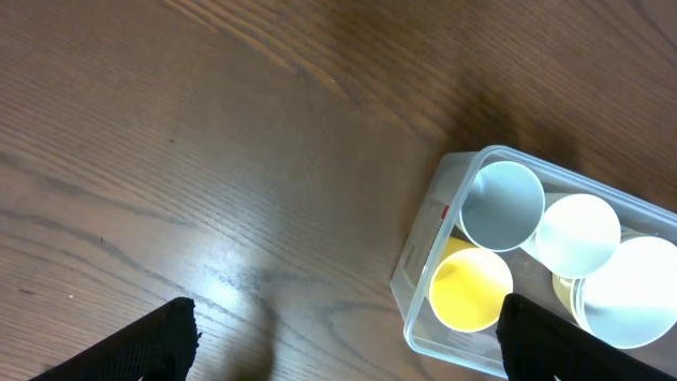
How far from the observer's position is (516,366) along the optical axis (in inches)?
3.36

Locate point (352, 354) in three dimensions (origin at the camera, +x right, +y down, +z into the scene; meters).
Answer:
(0.016, 0.187, 0.396)

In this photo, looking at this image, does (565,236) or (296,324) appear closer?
(565,236)

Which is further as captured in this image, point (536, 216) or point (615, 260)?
point (615, 260)

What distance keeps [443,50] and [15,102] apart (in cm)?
40.9

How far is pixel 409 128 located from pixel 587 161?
0.213 meters

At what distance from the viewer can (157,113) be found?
0.333 meters

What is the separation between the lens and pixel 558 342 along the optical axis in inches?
2.72

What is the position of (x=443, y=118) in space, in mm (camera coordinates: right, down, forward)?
(110, -75, 364)

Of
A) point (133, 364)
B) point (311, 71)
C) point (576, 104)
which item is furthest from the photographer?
point (576, 104)

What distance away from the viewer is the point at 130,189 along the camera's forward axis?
342 millimetres

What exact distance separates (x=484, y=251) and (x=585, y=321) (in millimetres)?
161

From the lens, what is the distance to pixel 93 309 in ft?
1.169

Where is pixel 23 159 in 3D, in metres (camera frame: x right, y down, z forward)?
(-0.297, -0.029, 0.327)

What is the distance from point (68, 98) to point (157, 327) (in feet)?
1.130

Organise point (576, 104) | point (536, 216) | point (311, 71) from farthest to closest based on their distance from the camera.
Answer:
point (576, 104) > point (311, 71) > point (536, 216)

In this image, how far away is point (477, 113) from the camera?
367 mm

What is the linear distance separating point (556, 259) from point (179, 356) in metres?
0.321

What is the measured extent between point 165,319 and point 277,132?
28.2 centimetres

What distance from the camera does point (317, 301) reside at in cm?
38.1

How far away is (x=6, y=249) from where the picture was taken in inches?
13.31

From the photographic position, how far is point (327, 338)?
1.279ft

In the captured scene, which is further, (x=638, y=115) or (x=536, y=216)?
(x=638, y=115)
